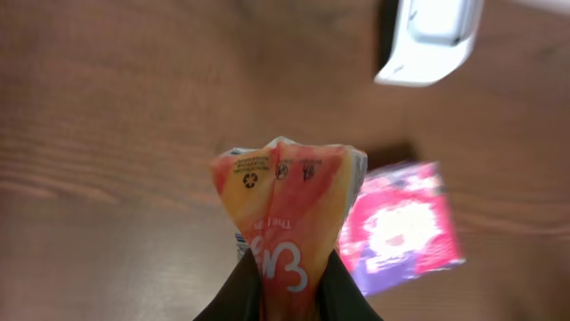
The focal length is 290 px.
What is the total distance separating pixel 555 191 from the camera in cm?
41.1

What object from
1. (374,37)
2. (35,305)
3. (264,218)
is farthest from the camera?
(374,37)

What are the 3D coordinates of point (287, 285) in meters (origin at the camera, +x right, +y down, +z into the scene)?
(0.000, 0.031, 0.071)

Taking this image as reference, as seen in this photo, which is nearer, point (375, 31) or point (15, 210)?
point (15, 210)

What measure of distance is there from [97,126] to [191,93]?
106 millimetres

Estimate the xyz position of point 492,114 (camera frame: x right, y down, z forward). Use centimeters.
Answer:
(28.5, -6.4, 39.8)

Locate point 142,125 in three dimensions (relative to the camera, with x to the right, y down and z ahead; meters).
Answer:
(-0.160, -0.039, 0.317)

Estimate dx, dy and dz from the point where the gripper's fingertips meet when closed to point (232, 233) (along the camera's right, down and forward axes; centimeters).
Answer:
(-6.2, 4.8, 23.4)

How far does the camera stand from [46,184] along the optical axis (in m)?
0.298

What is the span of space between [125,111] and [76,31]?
99 mm

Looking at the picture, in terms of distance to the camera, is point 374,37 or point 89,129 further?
point 374,37

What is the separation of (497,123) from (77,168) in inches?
20.78

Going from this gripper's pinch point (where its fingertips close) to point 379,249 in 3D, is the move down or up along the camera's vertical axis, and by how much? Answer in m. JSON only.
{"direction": "down", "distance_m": 0.057}

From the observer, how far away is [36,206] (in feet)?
0.969

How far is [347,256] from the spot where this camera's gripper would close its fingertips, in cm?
22.1

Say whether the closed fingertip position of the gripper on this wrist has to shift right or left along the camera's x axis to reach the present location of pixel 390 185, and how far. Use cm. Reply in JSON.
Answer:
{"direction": "right", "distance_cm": 11.0}

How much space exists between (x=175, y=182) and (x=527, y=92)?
49.3 centimetres

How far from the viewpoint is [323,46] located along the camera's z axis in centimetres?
35.8

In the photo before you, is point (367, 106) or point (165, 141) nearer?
point (165, 141)

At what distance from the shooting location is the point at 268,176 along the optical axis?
8.4 centimetres

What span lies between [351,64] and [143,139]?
26.2cm

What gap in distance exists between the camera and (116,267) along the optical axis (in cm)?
30.6

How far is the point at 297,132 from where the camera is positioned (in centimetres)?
34.7

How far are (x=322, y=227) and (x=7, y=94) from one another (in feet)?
1.242

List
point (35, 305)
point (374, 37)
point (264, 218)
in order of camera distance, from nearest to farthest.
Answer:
point (264, 218) < point (35, 305) < point (374, 37)

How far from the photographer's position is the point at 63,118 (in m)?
0.304

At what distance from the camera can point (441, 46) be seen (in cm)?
31.2
